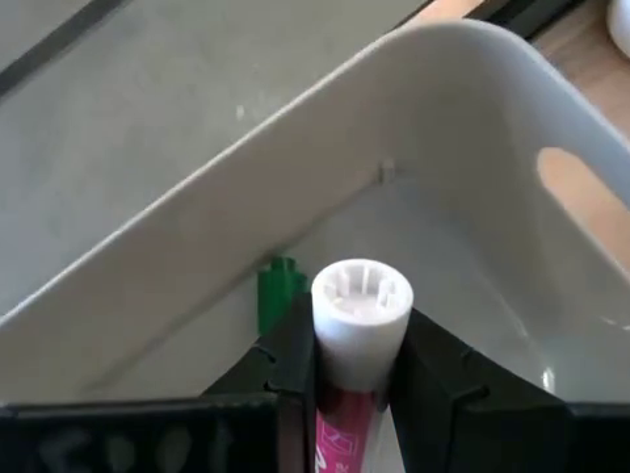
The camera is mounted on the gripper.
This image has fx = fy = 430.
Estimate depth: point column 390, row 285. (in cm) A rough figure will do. 8 cm or so.
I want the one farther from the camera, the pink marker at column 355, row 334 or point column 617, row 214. It's point column 617, row 214.
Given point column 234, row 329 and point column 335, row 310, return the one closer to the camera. Point column 335, row 310 is in front.
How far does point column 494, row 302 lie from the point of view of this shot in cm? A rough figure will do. 16 cm or so.
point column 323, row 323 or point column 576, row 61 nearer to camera The closer one is point column 323, row 323.
